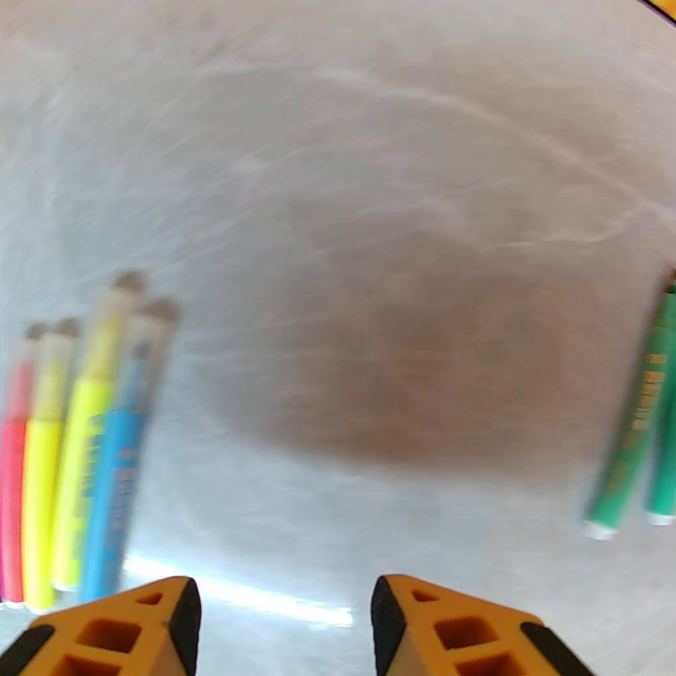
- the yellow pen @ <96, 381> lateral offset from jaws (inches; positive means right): -2.9
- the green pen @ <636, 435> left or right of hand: right
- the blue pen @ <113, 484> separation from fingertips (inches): 3.7
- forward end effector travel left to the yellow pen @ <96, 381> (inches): 3.5
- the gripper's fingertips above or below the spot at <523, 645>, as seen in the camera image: above
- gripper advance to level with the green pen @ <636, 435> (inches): 2.0
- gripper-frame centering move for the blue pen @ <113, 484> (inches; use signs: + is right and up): [-2.5, -1.2]
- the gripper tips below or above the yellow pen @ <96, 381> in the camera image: below
